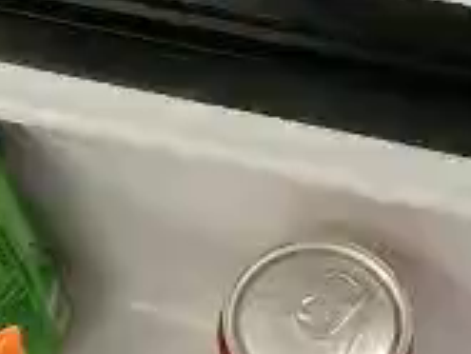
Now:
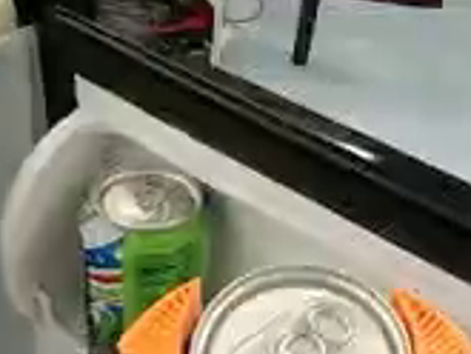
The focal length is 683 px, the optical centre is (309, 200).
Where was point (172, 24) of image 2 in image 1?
out of view
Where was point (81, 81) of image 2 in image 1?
out of view
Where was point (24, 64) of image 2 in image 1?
out of view
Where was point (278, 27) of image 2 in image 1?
out of view
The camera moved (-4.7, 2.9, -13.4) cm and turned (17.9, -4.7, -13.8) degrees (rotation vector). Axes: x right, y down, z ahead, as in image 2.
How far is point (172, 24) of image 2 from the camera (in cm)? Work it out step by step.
Same point in image 1: out of view, so can't triangulate
Depth ~ 171.1 cm
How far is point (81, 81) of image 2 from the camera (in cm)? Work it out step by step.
Same point in image 1: out of view, so can't triangulate
Depth ~ 37.4 cm
